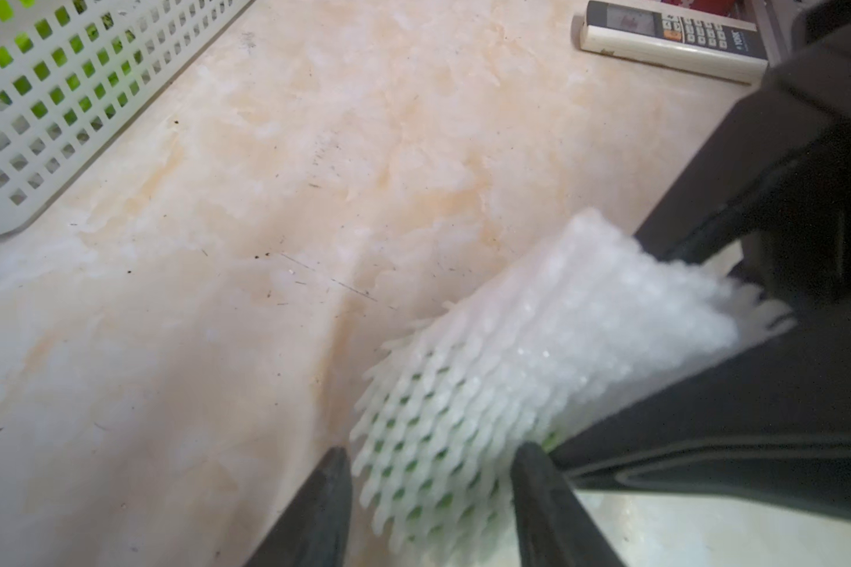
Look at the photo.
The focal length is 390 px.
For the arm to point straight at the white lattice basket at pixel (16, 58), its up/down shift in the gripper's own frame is 8 cm up.
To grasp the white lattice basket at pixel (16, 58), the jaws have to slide left.
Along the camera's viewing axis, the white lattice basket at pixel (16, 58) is 17 cm out.
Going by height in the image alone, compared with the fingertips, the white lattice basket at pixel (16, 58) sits higher.
